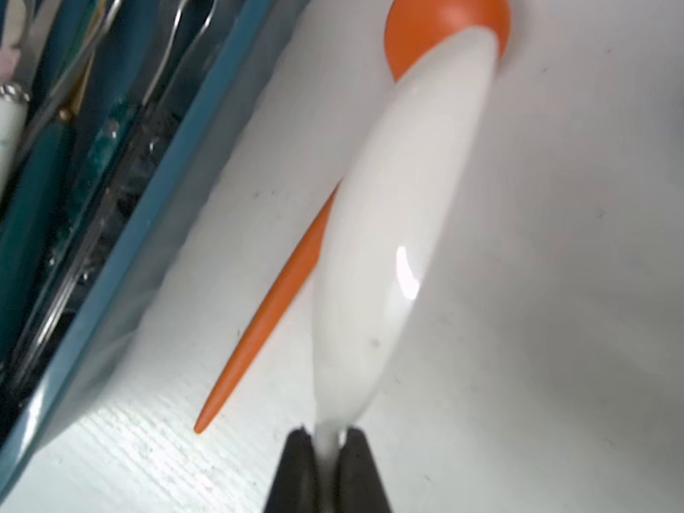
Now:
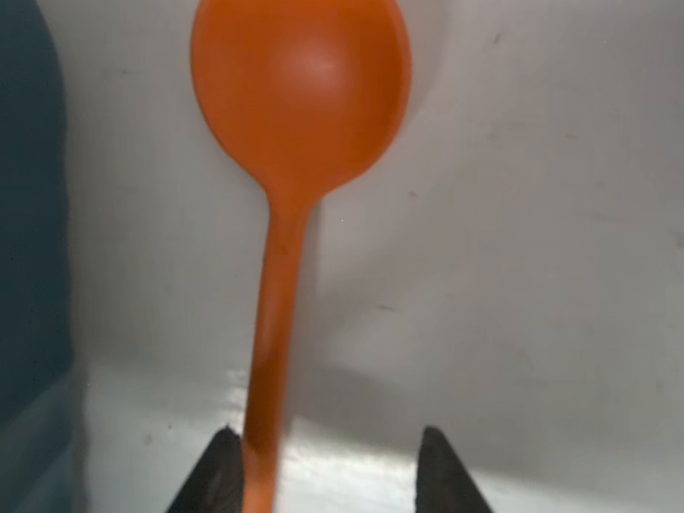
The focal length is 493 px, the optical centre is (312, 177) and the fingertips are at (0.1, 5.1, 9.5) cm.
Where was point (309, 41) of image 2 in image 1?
[457, 6]
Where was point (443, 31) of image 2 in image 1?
[519, 54]
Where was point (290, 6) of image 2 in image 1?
out of view
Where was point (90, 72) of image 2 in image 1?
out of view
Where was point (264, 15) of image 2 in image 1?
out of view
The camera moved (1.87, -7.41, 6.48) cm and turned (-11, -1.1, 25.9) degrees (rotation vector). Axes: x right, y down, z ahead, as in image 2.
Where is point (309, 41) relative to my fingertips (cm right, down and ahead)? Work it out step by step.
Match in image 1: (457, 6)
Lens distortion: small
Without the rotation = (457, 6) rotated by (11, 1.1, -25.9) degrees = (361, -163)
Shift in y = -163 - 41 = -204 px
Pixels from centre = -163 - 177 = -340 px
Depth = (focal length * move down - pixels from centre * move ahead) / shift = (493 * (-7.41) - (-340) * 6.48) / (-204) = (-3653.13 - (-2203.2)) / (-204) = -1449.93 / (-204) = 7.1 cm
Right of the camera ~ 0.0 cm
Down from the camera ~ -1.8 cm
Offset = (right, down, depth) - fingertips = (0.0, -1.8, 7.1) - (0.1, 5.1, 9.5) = (-0.1, -6.9, -2.4) cm
Between the fingers? no
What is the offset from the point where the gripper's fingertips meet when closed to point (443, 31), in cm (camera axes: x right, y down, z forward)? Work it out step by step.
Match in image 1: (519, 54)
Lens distortion: small
Without the rotation = (519, 54) rotated by (11, 1.1, -25.9) degrees = (445, -142)
Shift in y = -142 - 31 = -173 px
Pixels from centre = -142 - 177 = -319 px
Depth = (focal length * move down - pixels from centre * move ahead) / shift = (493 * (-7.41) - (-319) * 6.48) / (-173) = (-3653.13 - (-2067.12)) / (-173) = -1586.01 / (-173) = 9.2 cm
Right of the camera ~ 2.4 cm
Down from the camera ~ -2.5 cm
Offset = (right, down, depth) - fingertips = (2.4, -2.5, 9.2) - (0.1, 5.1, 9.5) = (2.3, -7.6, -0.3) cm
Between the fingers? no
